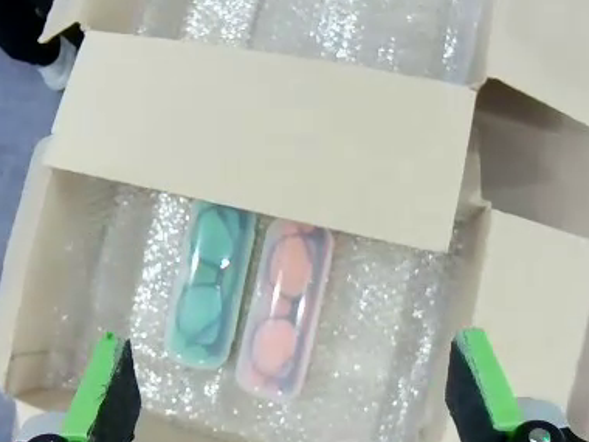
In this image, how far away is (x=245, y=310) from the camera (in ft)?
1.691

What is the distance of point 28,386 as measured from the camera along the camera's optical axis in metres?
0.463

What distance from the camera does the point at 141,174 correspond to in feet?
1.443

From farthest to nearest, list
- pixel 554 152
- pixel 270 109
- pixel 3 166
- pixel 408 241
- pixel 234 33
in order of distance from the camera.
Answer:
pixel 3 166 > pixel 234 33 > pixel 554 152 > pixel 270 109 > pixel 408 241

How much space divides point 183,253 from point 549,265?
1.072 feet

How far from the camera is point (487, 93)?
1.660ft

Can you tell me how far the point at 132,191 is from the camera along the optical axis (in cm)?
54.4

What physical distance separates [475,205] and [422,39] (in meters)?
0.178

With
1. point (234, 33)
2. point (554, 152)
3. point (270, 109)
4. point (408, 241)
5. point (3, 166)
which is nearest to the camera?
point (408, 241)

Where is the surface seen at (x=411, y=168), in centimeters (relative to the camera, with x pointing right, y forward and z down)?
(8.7, 40.8, -3.8)

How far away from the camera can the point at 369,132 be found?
1.386ft

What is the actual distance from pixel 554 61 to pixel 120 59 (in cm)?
37.7

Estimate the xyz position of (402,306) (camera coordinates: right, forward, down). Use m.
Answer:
(0.097, 0.496, 0.077)

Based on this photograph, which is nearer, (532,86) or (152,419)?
(532,86)

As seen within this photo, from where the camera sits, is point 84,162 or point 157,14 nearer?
point 84,162

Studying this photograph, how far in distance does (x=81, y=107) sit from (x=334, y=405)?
13.79 inches

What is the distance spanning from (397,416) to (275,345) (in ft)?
0.428

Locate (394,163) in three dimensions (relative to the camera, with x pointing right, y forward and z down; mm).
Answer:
(74, 411, -42)

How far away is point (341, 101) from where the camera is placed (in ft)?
1.420

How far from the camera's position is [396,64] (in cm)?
50.9

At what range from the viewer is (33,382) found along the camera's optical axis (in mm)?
470

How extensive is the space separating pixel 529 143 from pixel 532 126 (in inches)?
0.68

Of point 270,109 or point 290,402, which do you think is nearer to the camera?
point 270,109
